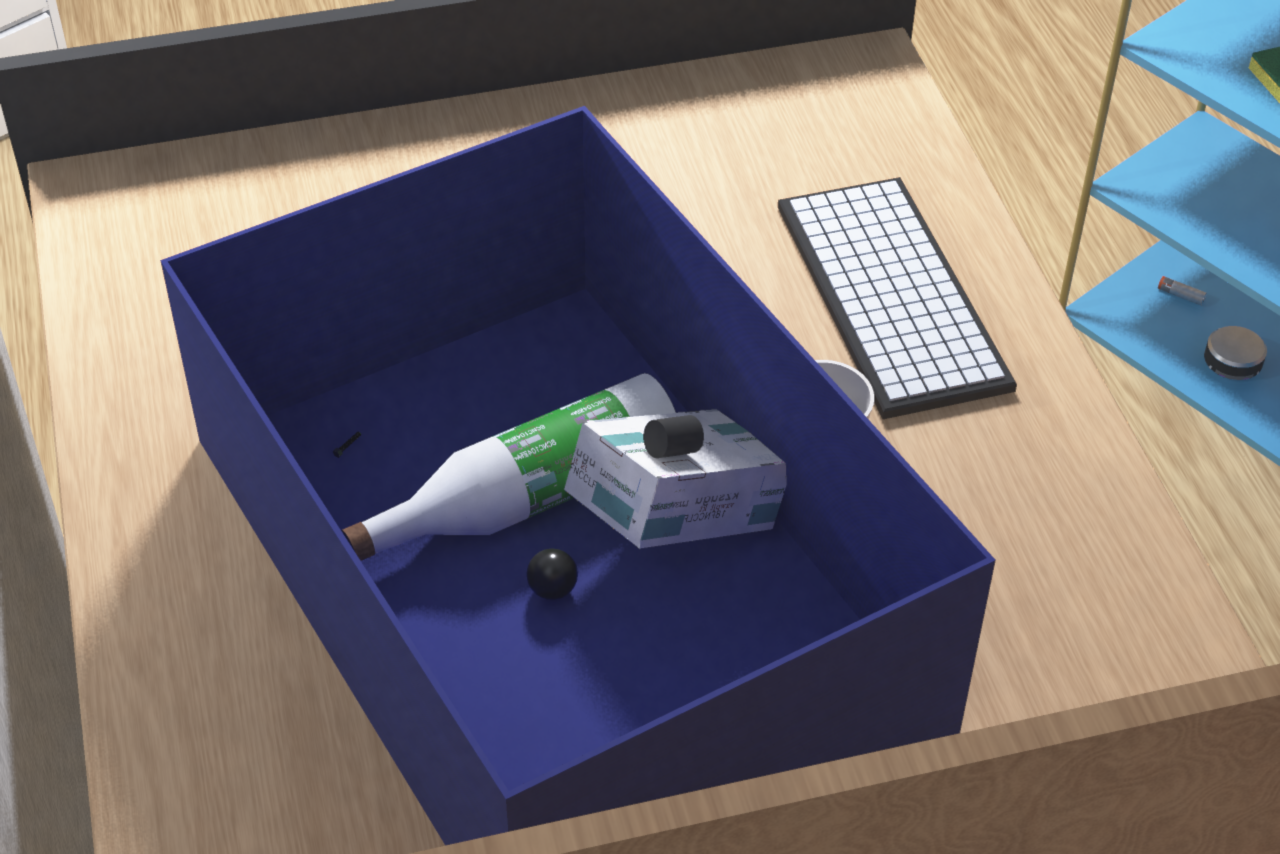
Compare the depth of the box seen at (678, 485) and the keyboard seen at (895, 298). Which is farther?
the keyboard

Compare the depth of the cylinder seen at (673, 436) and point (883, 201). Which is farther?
point (883, 201)

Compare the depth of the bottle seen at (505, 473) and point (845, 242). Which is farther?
point (845, 242)

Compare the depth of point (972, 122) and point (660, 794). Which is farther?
point (972, 122)

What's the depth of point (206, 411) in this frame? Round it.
6 feet

